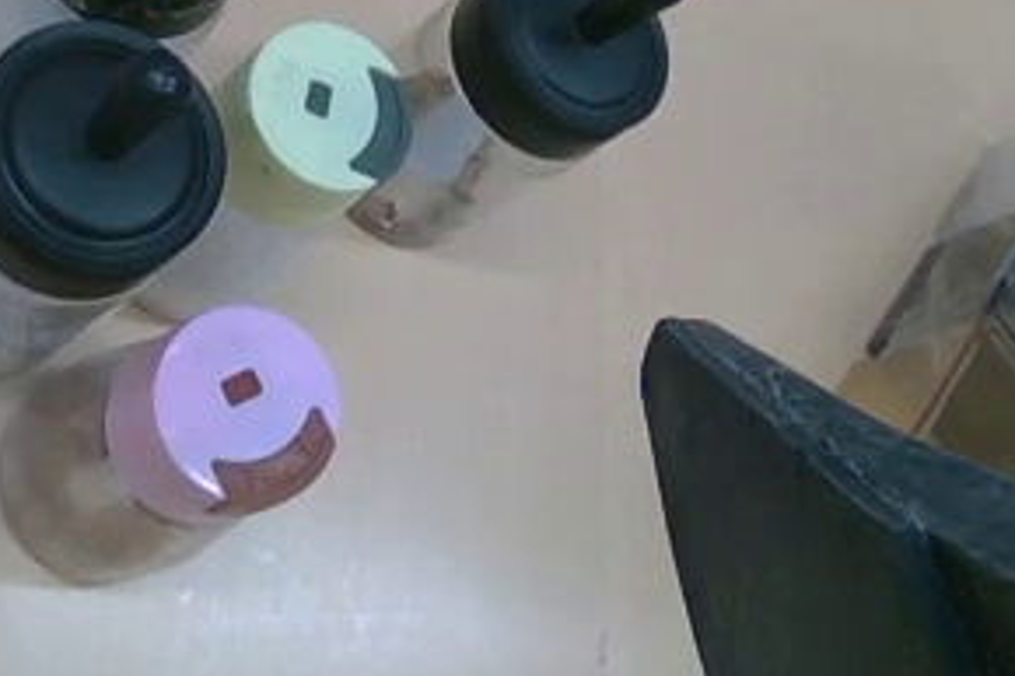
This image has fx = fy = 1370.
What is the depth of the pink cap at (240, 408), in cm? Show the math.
Actual span ≈ 5.3 cm
Opposite edges: (121, 468), (328, 365)
Span in the image = √((328 − 121)² + (468 − 365)²) = 231 px
Distance = focal length × actual span / span in the image = 1370 × 5.3 / 231 = 31.4 cm
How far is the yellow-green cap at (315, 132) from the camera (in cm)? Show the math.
Actual span ≈ 4.9 cm
Opposite edges: (304, 26), (325, 218)
Span in the image = √((325 − 304)² + (218 − 26)²) = 193 px
Distance = focal length × actual span / span in the image = 1370 × 4.9 / 193 = 34.8 cm
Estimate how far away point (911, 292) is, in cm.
57.1
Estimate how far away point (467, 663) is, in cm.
43.1
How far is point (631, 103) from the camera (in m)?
0.390
